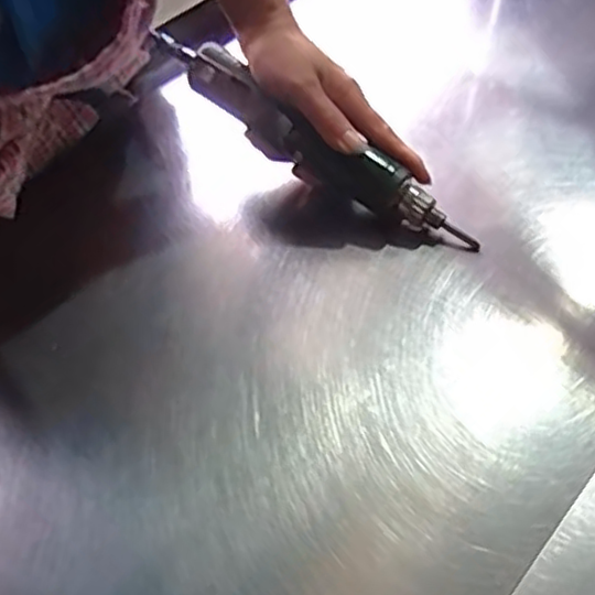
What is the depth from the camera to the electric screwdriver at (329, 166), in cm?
54.2
